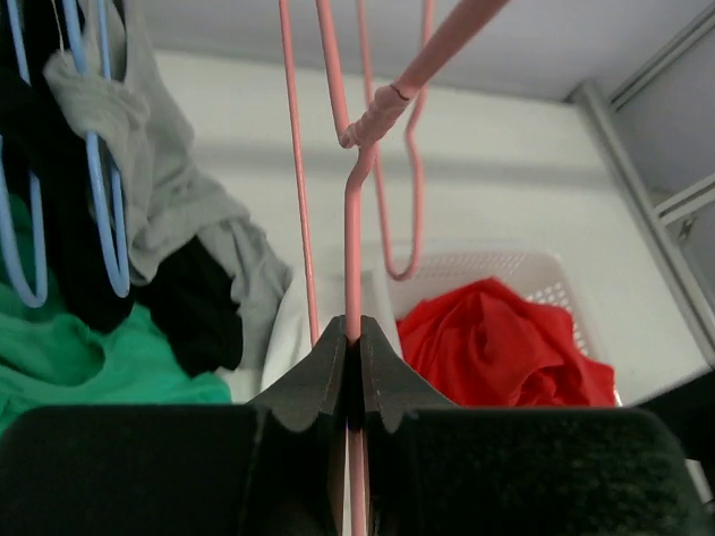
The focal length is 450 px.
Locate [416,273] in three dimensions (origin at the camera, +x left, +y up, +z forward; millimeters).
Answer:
(-67, -6, 504)

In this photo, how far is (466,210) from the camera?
0.67m

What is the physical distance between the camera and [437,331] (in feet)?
1.58

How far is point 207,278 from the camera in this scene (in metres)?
0.43

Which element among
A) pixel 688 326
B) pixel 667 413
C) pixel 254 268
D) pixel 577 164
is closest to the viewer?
pixel 667 413

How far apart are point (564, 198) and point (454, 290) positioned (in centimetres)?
35.6

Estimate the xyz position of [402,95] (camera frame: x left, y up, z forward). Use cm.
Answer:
(-1.0, 3.7, 9.5)

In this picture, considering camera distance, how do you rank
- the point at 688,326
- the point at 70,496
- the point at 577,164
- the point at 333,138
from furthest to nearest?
the point at 577,164 > the point at 688,326 > the point at 333,138 > the point at 70,496

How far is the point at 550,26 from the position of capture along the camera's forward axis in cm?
74.1

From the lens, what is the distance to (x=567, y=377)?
411mm

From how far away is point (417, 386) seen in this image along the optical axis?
0.09m

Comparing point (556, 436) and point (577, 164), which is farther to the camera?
point (577, 164)

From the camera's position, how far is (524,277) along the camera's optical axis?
56.1 cm

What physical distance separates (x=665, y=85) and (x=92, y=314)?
1036 millimetres

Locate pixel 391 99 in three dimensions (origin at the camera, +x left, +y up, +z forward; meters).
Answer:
(-0.007, 0.036, 0.096)

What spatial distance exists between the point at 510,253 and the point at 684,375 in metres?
0.41

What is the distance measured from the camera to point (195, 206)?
0.44m

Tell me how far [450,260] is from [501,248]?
0.07 metres

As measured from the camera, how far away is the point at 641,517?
0.03 m

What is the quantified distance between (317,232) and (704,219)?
0.69 m

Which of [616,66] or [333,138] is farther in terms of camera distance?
[616,66]

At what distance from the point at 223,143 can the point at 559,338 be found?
0.46m

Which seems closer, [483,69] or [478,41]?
[478,41]
